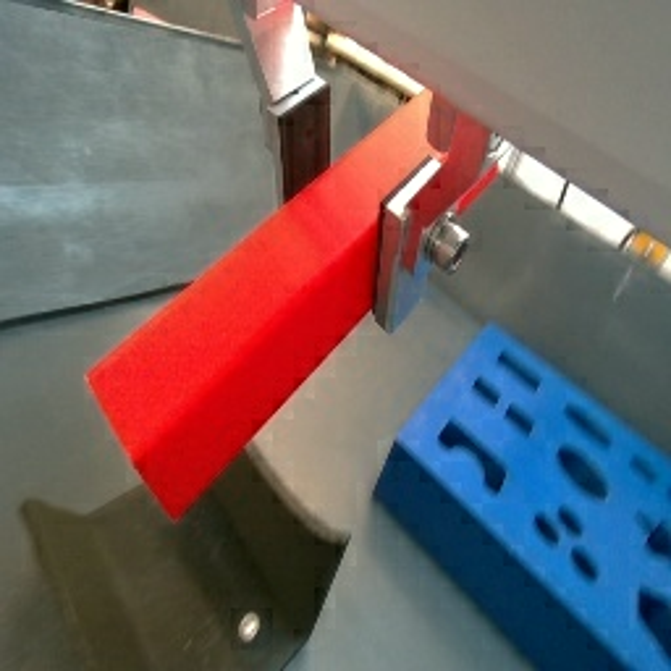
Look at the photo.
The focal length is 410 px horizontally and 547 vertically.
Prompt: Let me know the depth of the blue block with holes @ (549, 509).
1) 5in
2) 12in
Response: 2) 12in

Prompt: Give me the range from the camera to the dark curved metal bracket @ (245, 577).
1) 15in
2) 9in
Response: 2) 9in

